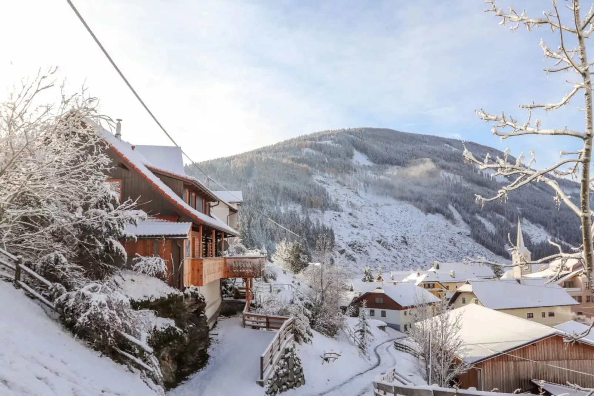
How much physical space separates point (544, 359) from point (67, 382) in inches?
1172

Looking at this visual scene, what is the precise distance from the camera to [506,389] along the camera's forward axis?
26031 millimetres

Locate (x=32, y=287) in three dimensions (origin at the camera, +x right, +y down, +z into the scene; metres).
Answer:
(-8.74, 2.94, 12.75)

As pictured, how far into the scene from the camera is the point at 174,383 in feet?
53.8

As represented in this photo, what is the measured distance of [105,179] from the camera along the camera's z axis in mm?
18219

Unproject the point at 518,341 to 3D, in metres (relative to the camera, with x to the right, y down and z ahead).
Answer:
(15.19, 9.84, 26.50)

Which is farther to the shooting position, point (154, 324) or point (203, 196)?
point (203, 196)

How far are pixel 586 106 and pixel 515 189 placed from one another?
1195 millimetres

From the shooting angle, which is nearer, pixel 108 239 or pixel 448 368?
pixel 108 239

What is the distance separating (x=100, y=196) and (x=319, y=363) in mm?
17149

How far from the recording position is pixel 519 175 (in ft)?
15.9

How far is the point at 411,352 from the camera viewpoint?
38531mm

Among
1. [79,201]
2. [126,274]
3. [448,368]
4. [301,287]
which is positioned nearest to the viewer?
[79,201]

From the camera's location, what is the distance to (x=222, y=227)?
26.4 m

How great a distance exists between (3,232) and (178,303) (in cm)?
758

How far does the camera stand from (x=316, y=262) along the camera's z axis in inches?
2050

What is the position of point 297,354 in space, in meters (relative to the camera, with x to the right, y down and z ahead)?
(0.01, 9.03, 22.25)

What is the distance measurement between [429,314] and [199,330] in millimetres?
19165

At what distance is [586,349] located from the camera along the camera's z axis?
27703 millimetres

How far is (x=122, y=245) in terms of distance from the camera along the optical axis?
16.7m

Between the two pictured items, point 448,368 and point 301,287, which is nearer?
point 448,368

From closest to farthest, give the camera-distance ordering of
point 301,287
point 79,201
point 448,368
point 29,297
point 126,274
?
point 29,297 < point 79,201 < point 126,274 < point 448,368 < point 301,287

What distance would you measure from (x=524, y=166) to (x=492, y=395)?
552 centimetres
